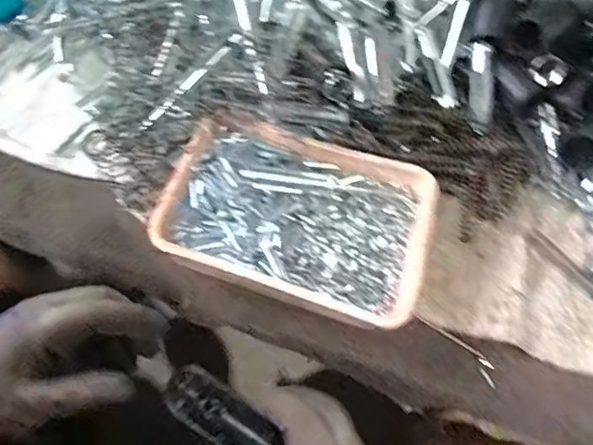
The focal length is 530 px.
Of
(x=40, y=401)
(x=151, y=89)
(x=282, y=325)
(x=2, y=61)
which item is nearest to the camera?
(x=40, y=401)

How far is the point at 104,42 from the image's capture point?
1.596ft

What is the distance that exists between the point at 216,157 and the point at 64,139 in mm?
147

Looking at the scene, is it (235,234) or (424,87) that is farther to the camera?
(424,87)

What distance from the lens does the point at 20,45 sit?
0.51 metres

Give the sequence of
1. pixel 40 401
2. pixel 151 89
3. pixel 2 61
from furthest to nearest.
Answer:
pixel 2 61, pixel 151 89, pixel 40 401

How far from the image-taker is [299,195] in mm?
433

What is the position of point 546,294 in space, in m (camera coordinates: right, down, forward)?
(0.200, 0.057, 0.437)

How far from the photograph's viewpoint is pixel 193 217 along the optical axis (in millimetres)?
407

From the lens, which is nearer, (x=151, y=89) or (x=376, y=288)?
(x=376, y=288)

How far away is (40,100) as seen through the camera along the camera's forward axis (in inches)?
18.85

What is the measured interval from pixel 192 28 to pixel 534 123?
0.33 metres

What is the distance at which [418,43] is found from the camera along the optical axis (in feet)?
1.60

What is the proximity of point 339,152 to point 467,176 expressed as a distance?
0.12 meters

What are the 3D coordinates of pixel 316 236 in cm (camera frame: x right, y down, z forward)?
(1.5, 1.1, 42.3)

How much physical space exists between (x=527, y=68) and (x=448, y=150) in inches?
4.06

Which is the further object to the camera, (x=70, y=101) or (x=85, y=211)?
(x=70, y=101)

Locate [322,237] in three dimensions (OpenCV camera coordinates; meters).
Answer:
(0.020, 0.012, 0.423)

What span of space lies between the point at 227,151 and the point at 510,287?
0.26 meters

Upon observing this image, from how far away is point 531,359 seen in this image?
1.336ft

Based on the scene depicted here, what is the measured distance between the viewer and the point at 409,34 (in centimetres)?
48.0

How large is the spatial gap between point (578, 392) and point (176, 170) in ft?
1.14

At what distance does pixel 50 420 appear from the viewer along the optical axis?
1.017ft
